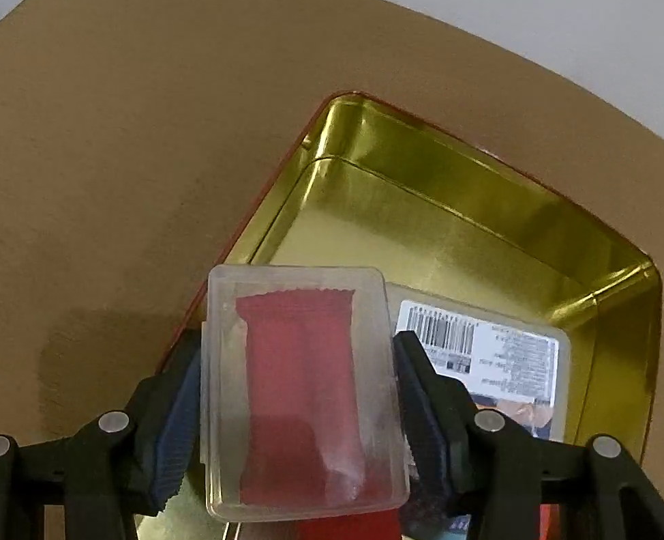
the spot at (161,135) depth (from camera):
19.2 cm
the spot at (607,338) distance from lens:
17.3 cm
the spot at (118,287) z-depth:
16.3 cm
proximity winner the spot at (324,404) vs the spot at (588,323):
The spot at (324,404)
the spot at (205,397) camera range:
10.5 cm
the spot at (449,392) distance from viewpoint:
9.1 cm
